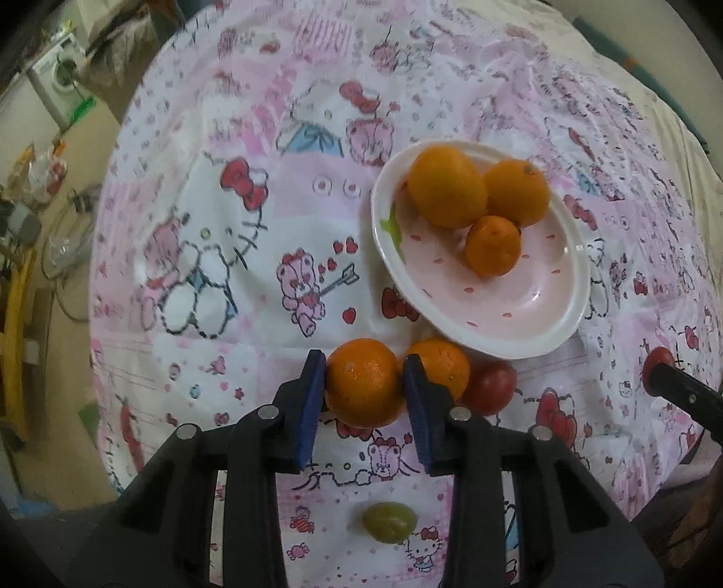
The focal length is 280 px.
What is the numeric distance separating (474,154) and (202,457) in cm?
28.2

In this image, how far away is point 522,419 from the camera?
16.6cm

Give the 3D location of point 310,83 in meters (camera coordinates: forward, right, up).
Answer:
(0.242, -0.058, 0.228)

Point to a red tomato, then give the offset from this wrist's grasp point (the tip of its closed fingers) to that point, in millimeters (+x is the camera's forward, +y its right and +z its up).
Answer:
(490,387), offset (24, 80, -26)

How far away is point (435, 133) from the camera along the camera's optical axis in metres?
0.23

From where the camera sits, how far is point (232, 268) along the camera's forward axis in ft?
0.55

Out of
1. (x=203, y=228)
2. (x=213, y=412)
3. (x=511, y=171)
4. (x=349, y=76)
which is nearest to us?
(x=213, y=412)

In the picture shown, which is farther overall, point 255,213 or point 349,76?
point 349,76

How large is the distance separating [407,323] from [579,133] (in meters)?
0.40

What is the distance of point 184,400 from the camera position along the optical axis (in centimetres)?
13.2

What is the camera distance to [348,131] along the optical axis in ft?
0.72

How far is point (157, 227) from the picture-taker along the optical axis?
0.16m

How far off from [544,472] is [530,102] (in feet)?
1.49

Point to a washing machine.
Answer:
[60,78]

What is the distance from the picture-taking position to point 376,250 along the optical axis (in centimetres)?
18.4

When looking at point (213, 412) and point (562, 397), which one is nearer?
point (213, 412)

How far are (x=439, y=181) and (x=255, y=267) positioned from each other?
134 mm

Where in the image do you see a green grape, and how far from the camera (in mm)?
(388, 521), 118 mm

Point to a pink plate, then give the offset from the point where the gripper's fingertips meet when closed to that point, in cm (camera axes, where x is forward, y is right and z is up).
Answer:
[533, 312], offset (6.1, 13.5, 1.7)

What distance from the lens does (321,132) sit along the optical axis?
211 mm

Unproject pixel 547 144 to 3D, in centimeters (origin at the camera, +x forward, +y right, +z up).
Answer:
(26.0, 23.4, 18.4)
